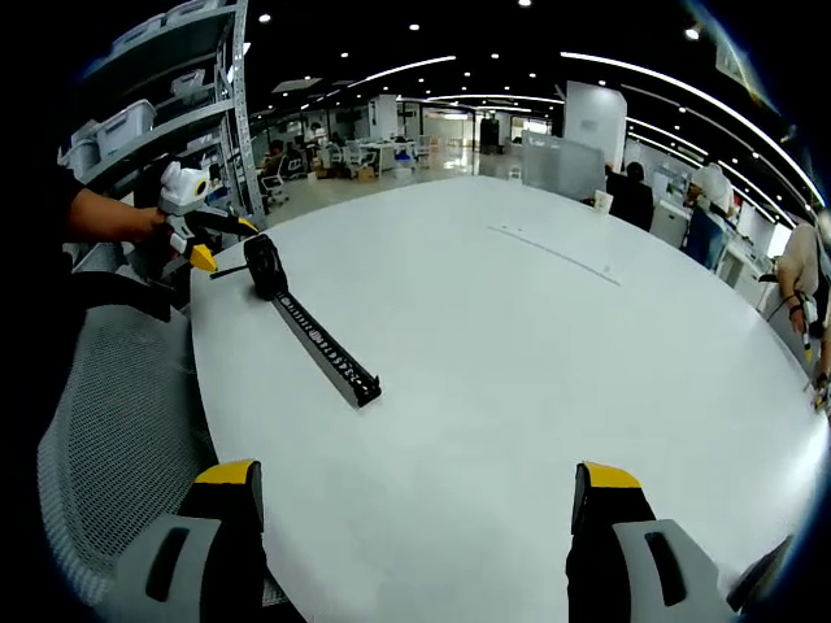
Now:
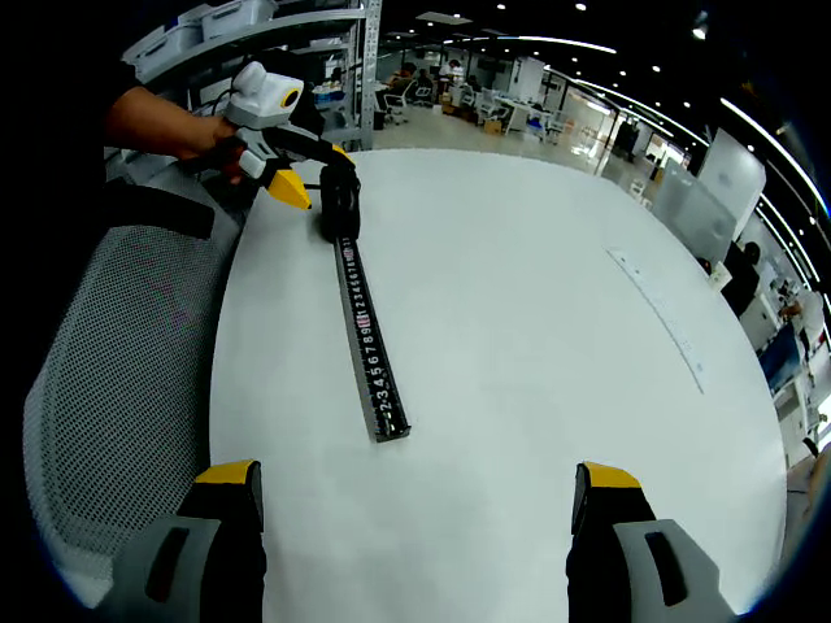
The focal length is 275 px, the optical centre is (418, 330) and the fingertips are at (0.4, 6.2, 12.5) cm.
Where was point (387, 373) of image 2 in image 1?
[352, 363]
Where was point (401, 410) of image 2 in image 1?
[371, 379]
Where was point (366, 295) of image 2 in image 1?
[311, 320]
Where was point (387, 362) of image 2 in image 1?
[349, 356]
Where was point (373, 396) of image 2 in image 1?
[348, 381]
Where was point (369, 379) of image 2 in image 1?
[340, 372]
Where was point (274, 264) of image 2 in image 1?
[223, 323]
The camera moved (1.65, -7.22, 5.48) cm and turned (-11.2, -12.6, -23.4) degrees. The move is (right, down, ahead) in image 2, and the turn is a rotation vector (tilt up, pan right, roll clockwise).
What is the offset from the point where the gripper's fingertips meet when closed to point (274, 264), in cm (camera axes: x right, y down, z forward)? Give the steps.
Match in image 1: (223, 323)
Lens distortion: too large to triangulate
Depth ~ 28.2 cm
Right of the camera ~ -16.7 cm
Down from the camera ~ -7.7 cm
Offset = (right, down, depth) - fingertips = (-16.7, -7.7, 28.2) - (0.4, 6.2, 12.5) = (-17.1, -13.9, 15.7) cm
Between the fingers? no
